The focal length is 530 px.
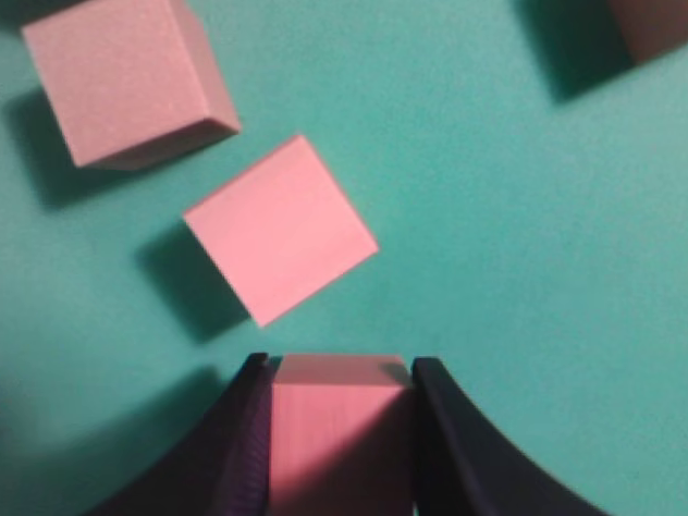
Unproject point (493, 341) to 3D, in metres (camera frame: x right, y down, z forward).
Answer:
(0.040, 0.022, 0.143)

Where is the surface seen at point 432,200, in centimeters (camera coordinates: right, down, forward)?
(2.3, -1.5, 13.9)

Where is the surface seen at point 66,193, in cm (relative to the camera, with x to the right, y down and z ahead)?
(-7.2, -1.7, 14.0)

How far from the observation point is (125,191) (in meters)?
0.140

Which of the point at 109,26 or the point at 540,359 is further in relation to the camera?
the point at 540,359

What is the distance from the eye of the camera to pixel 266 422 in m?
0.089

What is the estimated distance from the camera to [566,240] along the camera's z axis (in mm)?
139

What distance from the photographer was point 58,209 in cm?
14.1

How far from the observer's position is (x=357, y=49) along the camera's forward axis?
0.136 meters

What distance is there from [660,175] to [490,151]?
0.043 metres

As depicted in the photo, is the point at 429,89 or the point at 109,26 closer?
the point at 109,26

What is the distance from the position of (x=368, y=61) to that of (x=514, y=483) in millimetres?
104

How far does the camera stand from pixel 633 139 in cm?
13.6

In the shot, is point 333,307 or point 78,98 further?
point 333,307

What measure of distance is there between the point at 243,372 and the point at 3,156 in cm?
9.0

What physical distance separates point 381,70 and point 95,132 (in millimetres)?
70

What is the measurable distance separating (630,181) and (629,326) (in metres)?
0.038

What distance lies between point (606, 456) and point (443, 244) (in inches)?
2.82

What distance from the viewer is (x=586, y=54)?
0.438ft

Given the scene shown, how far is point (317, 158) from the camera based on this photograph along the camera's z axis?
111mm

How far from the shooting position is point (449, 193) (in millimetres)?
139
